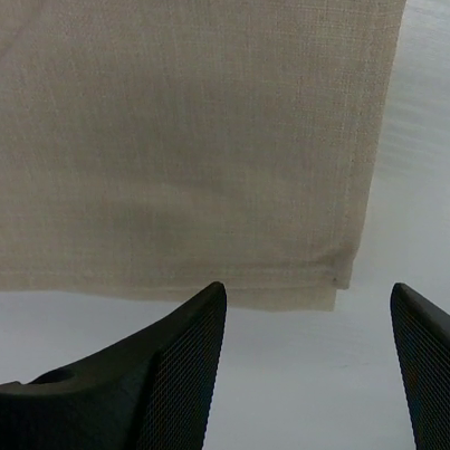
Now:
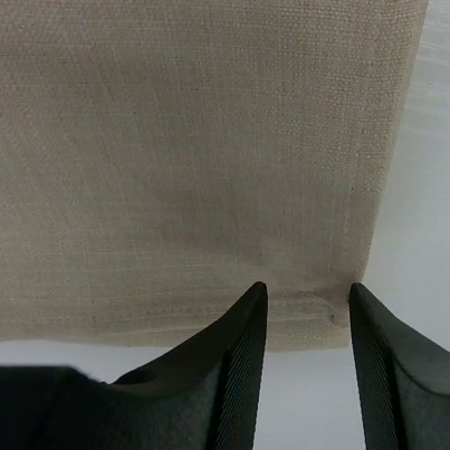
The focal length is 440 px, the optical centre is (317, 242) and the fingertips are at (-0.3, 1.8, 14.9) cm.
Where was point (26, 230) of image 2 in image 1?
[83, 195]
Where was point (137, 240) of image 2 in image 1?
[173, 208]
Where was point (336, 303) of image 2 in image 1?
[338, 268]
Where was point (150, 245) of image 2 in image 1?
[182, 213]
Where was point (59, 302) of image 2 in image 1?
[104, 258]
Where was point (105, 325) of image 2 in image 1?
[140, 281]
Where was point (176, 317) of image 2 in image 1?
[200, 278]
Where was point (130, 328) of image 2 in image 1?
[160, 285]
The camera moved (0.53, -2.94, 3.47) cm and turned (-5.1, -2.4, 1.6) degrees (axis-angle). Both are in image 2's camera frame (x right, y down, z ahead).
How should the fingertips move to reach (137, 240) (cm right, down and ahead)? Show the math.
Match in image 1: (173, 208)
Lens distortion: small
Without the rotation = (173, 208) rotated by (5.1, 2.4, -1.6) degrees = (190, 173)
Parallax in y = 173 - 240 = -67 px
Pixels from centre = 173 - 242 = -69 px
Depth = (focal length × move down - pixels from centre × move ahead) / parallax = (440 × (-2.94) - (-69) × 3.47) / (-67) = (-1293.6 - (-239.43)) / (-67) = -1054.17 / (-67) = 15.7 cm
Right of the camera = (x - centre x) × depth / focal length = (137 - 317) × 15.7 / 440 = -6.4 cm
Down from the camera = (y - centre y) × depth / focal length = (240 - 242) × 15.7 / 440 = -0.1 cm
From the fingertips = (right, down, depth) - fingertips = (-6.4, -0.1, 15.7) - (-0.3, 1.8, 14.9) = (-6.1, -1.9, 0.8) cm
Between the fingers? no
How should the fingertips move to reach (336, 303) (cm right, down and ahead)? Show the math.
Match in image 1: (338, 268)
Lens distortion: small
Without the rotation = (338, 268) rotated by (5.1, 2.4, -1.6) degrees = (357, 228)
Parallax in y = 228 - 303 = -75 px
Pixels from centre = 228 - 242 = -14 px
Depth = (focal length × move down - pixels from centre × move ahead) / parallax = (440 × (-2.94) - (-14) × 3.47) / (-75) = (-1293.6 - (-48.58)) / (-75) = -1245.02 / (-75) = 16.6 cm
Right of the camera = (x - centre x) × depth / focal length = (336 - 317) × 16.6 / 440 = 0.7 cm
Down from the camera = (y - centre y) × depth / focal length = (303 - 242) × 16.6 / 440 = 2.3 cm
From the fingertips = (right, down, depth) - fingertips = (0.7, 2.3, 16.6) - (-0.3, 1.8, 14.9) = (1.0, 0.5, 1.7) cm
Between the fingers? maybe
